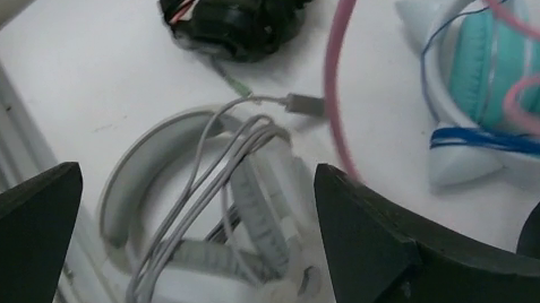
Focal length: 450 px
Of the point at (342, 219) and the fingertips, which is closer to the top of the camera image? the fingertips
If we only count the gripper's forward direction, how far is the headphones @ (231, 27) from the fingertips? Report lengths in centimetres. about 24.7 cm
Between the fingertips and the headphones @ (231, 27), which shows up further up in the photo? the headphones @ (231, 27)
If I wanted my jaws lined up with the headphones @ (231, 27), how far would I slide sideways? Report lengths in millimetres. right: 22 mm
